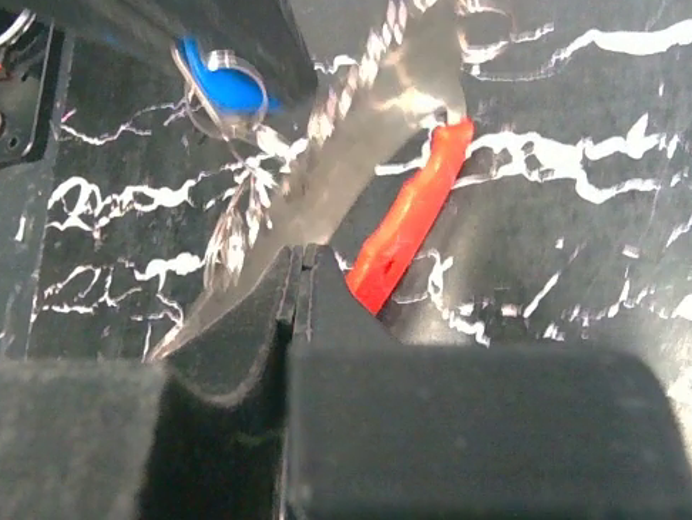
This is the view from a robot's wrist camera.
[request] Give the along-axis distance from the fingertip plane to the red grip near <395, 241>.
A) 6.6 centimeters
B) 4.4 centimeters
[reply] B) 4.4 centimeters
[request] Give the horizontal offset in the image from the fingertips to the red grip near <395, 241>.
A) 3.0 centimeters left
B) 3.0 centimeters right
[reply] B) 3.0 centimeters right
